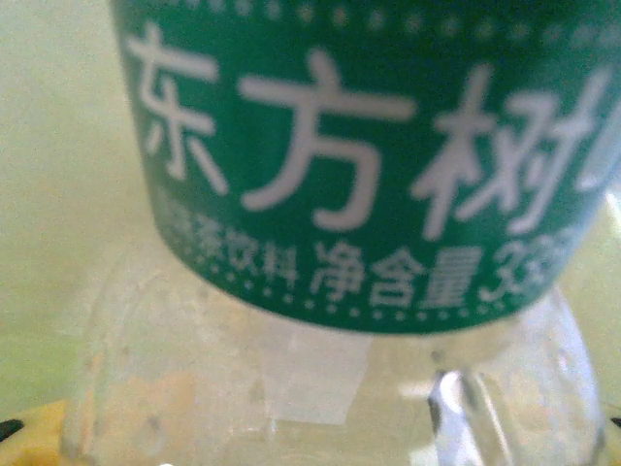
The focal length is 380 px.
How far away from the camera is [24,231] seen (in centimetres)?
26.2

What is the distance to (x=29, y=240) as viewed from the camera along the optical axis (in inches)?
10.40

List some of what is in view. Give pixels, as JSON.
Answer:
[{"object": "pale bag", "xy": [49, 194]}]
